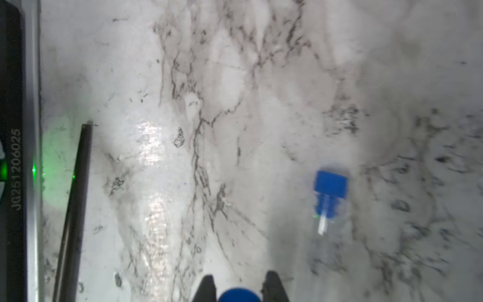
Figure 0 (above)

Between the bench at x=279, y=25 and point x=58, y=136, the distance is 14 centimeters.
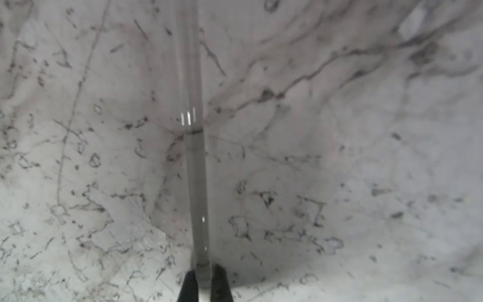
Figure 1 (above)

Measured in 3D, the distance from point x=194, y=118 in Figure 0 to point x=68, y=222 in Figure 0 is 9 centimeters.
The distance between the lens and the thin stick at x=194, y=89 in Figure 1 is 7 centimeters.
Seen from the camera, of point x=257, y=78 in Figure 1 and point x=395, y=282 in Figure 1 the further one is point x=395, y=282 in Figure 1.
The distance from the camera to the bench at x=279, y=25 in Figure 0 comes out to 16 centimeters.
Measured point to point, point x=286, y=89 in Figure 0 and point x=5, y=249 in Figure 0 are 18 centimeters apart.
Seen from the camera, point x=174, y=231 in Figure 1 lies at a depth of 9 centimeters.
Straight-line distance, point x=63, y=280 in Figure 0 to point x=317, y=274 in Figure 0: 14 centimeters.
